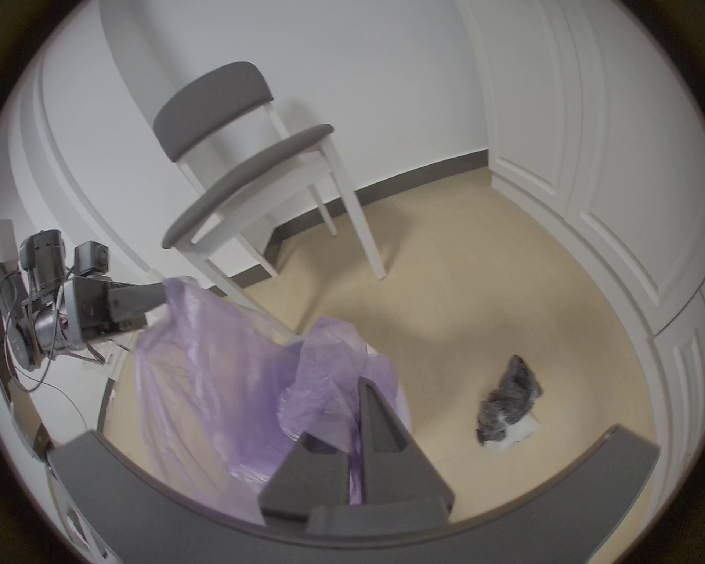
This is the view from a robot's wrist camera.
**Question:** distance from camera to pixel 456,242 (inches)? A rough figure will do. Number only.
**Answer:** 22

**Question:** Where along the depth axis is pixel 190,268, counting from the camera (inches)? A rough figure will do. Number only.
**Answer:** 30

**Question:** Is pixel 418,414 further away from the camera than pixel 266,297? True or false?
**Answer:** false

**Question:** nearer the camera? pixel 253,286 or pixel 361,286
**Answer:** pixel 361,286

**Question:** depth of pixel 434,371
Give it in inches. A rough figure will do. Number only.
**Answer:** 15

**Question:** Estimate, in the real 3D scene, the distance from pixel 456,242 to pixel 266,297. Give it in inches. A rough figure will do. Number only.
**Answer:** 30

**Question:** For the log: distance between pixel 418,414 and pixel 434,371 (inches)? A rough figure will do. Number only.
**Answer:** 4

